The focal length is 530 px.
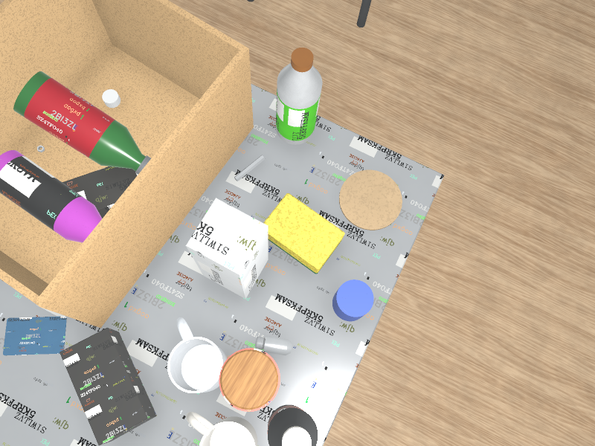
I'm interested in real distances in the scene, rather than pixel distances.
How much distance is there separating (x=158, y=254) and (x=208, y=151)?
0.18 meters

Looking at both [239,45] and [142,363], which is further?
[142,363]

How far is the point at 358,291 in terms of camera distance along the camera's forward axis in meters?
0.77

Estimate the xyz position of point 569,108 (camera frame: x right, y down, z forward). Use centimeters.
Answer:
(88.3, -37.3, 172.8)

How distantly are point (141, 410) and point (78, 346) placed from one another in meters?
0.12

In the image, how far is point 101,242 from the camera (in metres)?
0.62

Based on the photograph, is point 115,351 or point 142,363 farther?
point 142,363

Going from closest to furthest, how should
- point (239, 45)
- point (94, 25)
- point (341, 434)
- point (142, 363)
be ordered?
point (239, 45), point (142, 363), point (94, 25), point (341, 434)

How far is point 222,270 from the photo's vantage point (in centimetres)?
67.5

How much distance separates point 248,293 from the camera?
2.656ft

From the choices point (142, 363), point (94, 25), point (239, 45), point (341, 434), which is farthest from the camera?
point (341, 434)

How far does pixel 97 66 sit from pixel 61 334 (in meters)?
0.45

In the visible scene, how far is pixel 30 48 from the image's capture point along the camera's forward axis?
0.77 m

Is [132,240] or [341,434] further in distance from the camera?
[341,434]

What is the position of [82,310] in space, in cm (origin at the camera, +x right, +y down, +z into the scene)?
(-27.9, 11.3, 68.9)

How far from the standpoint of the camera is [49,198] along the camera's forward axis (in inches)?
27.62

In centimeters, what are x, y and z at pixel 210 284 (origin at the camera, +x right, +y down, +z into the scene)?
(-13.4, 9.4, 81.7)

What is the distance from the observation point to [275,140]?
0.89m

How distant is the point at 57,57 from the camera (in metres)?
0.82

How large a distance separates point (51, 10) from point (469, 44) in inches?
55.50

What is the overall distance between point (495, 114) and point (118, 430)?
1.47m

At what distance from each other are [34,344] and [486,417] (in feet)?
3.81

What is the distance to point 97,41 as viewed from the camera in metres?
0.89
